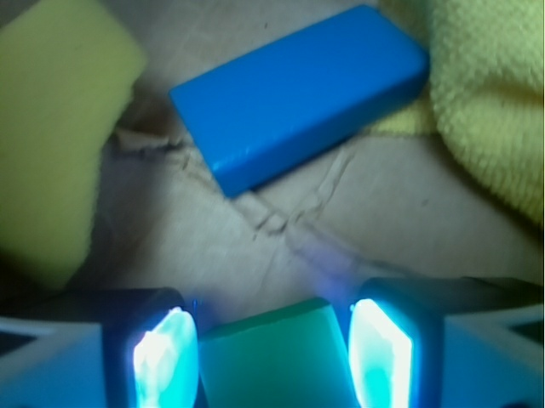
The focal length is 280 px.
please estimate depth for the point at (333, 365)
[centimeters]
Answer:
5.9 cm
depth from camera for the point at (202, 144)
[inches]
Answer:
2.5 in
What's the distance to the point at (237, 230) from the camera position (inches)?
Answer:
3.0 in
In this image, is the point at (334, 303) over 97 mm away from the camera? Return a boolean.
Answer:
False
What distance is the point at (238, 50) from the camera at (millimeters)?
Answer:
89 mm
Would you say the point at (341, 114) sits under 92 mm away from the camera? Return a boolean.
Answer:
True
